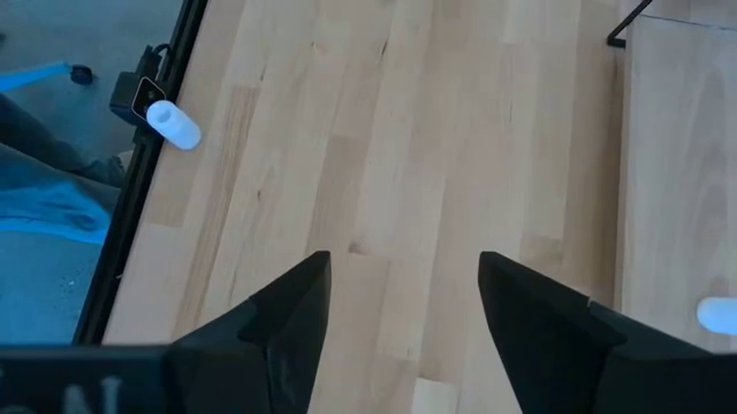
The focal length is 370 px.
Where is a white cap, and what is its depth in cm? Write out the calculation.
Pixel: (167, 119)
Endpoints: (151, 104), (196, 144)
Span in the image = √((196 − 151)² + (144 − 104)²) = 60 px
Actual span ≈ 6.4 cm
Depth = focal length × actual span / span in the image = 370 × 6.4 / 60 = 39.5 cm
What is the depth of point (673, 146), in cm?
39.4
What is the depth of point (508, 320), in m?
0.087
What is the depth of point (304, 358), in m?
0.079
